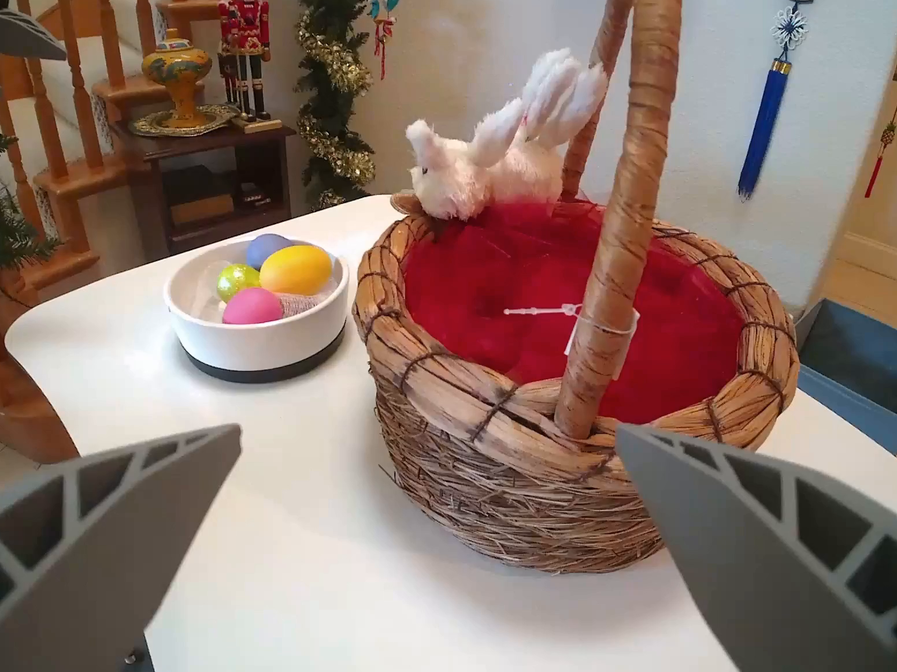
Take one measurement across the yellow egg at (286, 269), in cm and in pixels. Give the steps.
Real size ~ 5.2 cm
Edge pixels: (260, 269), (330, 269)
Size in pixels = 330 - 260 = 70 px
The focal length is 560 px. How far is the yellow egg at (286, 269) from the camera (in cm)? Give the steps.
Depth = focal length * real size / size in pixels = 560 * 5.2 / 70 = 41.6 cm
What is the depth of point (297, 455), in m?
0.339
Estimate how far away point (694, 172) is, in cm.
144.4
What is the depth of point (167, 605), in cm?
25.0
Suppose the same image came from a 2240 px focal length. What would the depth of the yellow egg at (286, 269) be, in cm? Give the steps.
Depth = focal length * real size / size in pixels = 2240 * 5.2 / 70 = 166.4 cm
